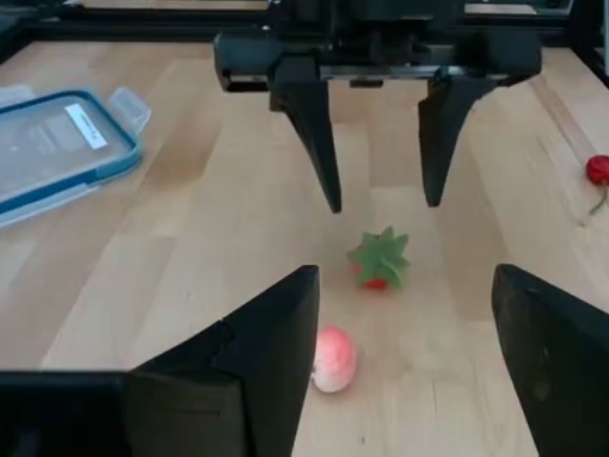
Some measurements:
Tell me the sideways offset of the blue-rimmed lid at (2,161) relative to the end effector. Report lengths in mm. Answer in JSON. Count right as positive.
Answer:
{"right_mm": -310}
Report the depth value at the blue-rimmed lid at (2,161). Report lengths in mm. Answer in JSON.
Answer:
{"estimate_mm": 375}
